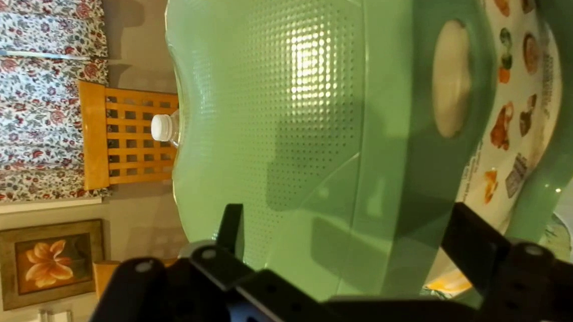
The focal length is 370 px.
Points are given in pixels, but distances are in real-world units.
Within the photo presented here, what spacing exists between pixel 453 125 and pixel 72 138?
165.5cm

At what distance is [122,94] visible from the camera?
1.46m

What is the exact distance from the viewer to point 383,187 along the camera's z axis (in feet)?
0.44

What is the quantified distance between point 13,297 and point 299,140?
5.627ft

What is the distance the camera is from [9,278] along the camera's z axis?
138.5 cm

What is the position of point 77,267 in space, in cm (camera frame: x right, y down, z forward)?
(-88.6, 45.0, 152.4)

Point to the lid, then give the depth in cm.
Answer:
(272, 86), 17.4 cm

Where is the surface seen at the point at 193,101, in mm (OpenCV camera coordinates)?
(-62, -40, 245)

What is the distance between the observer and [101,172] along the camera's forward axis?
147.0 cm

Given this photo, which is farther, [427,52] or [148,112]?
[148,112]

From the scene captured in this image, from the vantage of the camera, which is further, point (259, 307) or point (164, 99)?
point (164, 99)

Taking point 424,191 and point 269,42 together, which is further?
point 269,42

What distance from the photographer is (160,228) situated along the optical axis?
1730mm

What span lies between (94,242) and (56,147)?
0.43 metres

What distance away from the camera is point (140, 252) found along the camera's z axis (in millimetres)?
1678

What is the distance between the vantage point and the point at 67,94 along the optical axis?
1.49 meters

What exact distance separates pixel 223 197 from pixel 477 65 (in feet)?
0.48

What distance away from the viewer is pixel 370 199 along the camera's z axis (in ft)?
0.46
